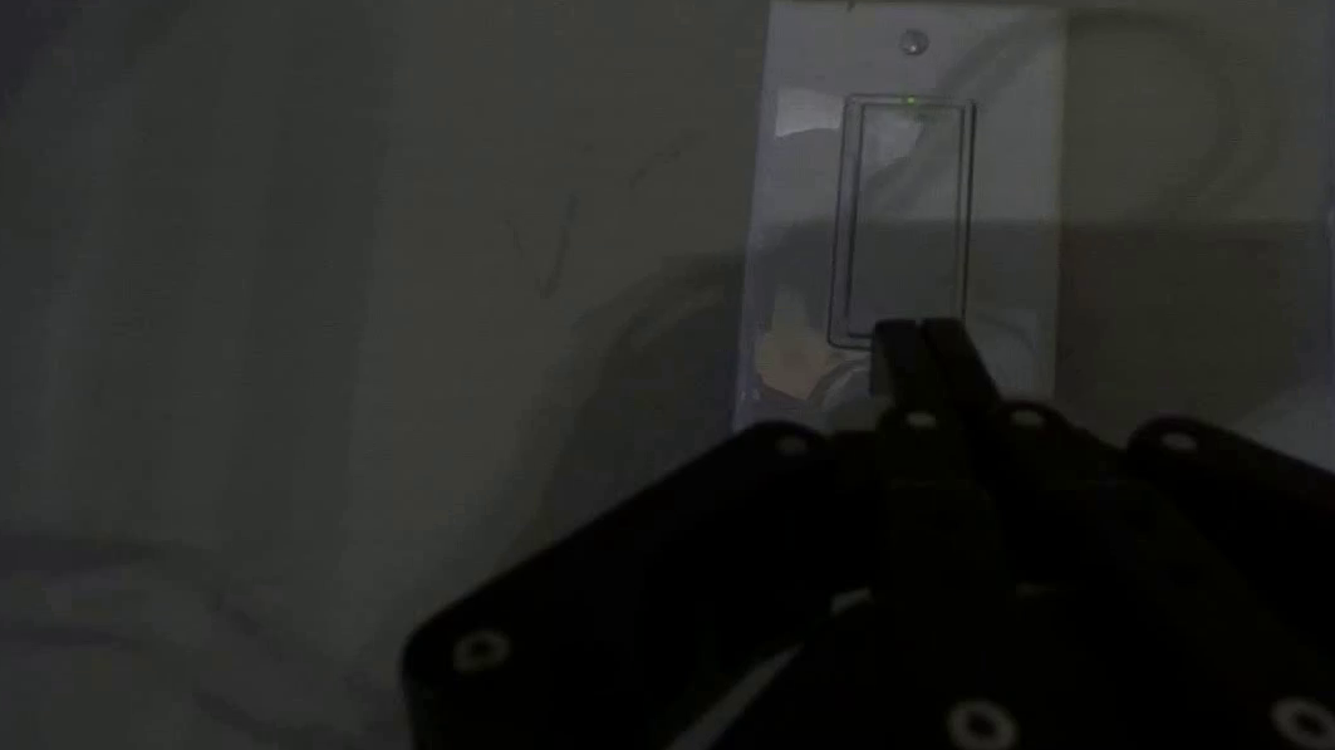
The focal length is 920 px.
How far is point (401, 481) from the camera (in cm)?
24.8
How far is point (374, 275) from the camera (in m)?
0.258
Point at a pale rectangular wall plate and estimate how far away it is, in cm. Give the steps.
Location: (908, 152)
Endpoints: (751, 211), (1059, 222)
Size in the image = √((1059 − 751)² + (222 − 211)²) = 308 px
Actual size ≈ 7.9 cm
Distance from the camera = focal length × actual size / size in the image = 920 × 7.9 / 308 = 23.6 cm
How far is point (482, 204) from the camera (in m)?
0.258
